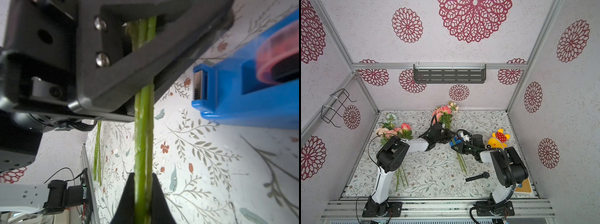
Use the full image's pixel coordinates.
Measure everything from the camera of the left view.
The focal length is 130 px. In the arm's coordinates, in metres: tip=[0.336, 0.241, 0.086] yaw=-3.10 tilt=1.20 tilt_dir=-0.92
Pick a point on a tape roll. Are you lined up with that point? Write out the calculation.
Tape roll: pixel (291, 48)
Where the gripper would land if lowered vertically: (203, 177)
Gap right in the image ≈ 0.091 m
Gap up in the image ≈ 0.055 m
Image right, in the arm's axes = (cos(yaw), sin(yaw)) = (cos(-3.10), sin(-3.10)) = (-0.999, -0.042)
Image up, in the arm's axes = (-sin(yaw), cos(yaw)) = (0.042, -0.999)
Move = gap right · image right + gap up · image up = 0.091 · (-0.999, -0.042) + 0.055 · (0.042, -0.999) = (-0.089, -0.059) m
Target = tip + move = (0.336, 0.241) + (-0.089, -0.059) = (0.247, 0.182) m
Distance to move = √((-0.089)² + (-0.059)²) = 0.107 m
Lined up (within 0.02 m)? 0.107 ≥ 0.02, so no
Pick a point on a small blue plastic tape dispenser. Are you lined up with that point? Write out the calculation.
Small blue plastic tape dispenser: pixel (256, 93)
Where the gripper would land if lowered vertically: (203, 177)
Gap right in the image ≈ 0.072 m
Gap up in the image ≈ 0.049 m
Image right, in the arm's axes = (cos(yaw), sin(yaw)) = (cos(-3.10), sin(-3.10)) = (-0.999, -0.042)
Image up, in the arm's axes = (-sin(yaw), cos(yaw)) = (0.042, -0.999)
Move = gap right · image right + gap up · image up = 0.072 · (-0.999, -0.042) + 0.049 · (0.042, -0.999) = (-0.070, -0.052) m
Target = tip + move = (0.336, 0.241) + (-0.070, -0.052) = (0.266, 0.189) m
Distance to move = √((-0.070)² + (-0.052)²) = 0.087 m
Lined up (within 0.02 m)? 0.087 ≥ 0.02, so no
